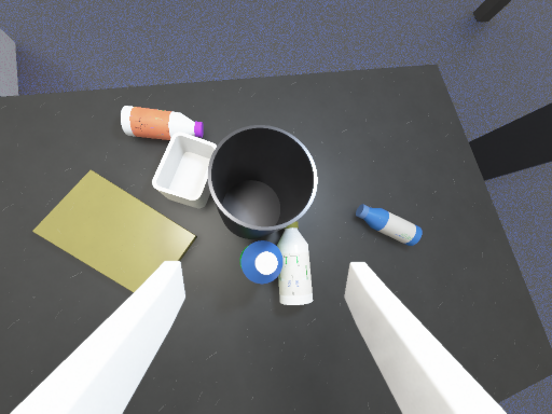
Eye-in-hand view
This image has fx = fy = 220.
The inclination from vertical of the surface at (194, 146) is 1°.
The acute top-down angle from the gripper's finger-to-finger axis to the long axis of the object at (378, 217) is 23°.
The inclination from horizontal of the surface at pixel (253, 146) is 90°.
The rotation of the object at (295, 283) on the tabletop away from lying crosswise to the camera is 86°.
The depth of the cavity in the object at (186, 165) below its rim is 0.068 metres.
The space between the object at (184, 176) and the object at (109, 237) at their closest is 0.031 metres.
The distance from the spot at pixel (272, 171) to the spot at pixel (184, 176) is 0.184 metres.
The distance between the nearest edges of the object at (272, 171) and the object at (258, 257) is 0.007 metres.
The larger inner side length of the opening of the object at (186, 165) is 0.101 metres.
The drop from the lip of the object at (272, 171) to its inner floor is 0.207 metres.
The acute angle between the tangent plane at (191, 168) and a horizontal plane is 0°.
